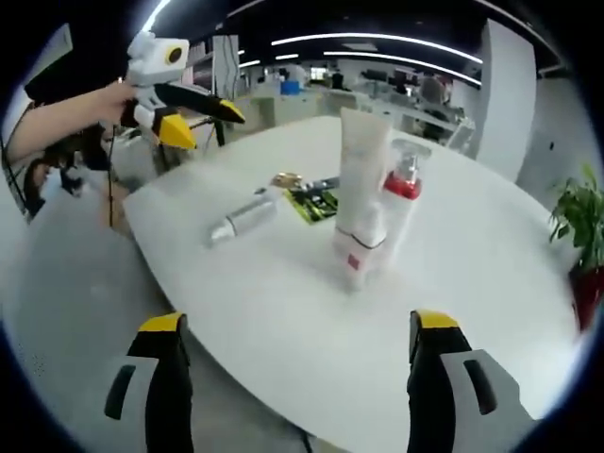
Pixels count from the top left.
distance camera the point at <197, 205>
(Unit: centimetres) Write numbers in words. Thirty-nine centimetres
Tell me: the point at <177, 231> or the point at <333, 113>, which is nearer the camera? The point at <177, 231>
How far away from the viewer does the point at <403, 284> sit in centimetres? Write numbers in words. Twenty-four centimetres
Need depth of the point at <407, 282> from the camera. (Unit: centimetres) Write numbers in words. Twenty-four centimetres
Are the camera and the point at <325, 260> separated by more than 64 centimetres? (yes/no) No
